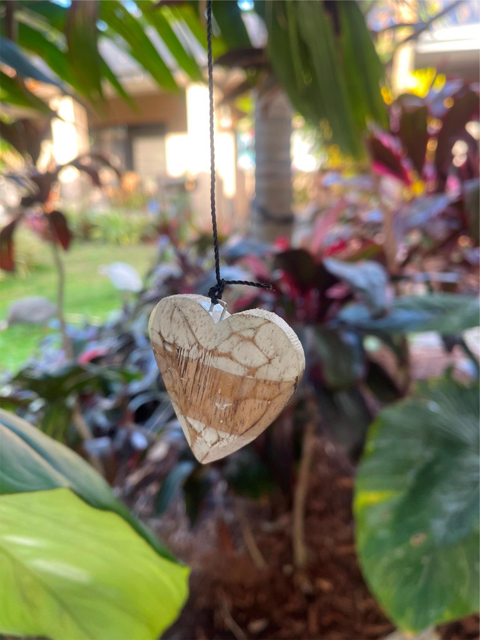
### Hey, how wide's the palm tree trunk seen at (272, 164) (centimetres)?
The physical width of the palm tree trunk seen at (272, 164) comes out to 11.8 cm.

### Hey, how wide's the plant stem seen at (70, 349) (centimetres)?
The physical width of the plant stem seen at (70, 349) comes out to 2.5 cm.

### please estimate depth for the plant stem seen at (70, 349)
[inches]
The plant stem seen at (70, 349) is at a depth of 67.8 in.

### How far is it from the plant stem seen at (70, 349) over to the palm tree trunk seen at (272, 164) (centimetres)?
The distance of the plant stem seen at (70, 349) from the palm tree trunk seen at (272, 164) is about 92.2 cm.

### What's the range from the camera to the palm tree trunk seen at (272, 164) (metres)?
The palm tree trunk seen at (272, 164) sits 1.751 m from the camera.

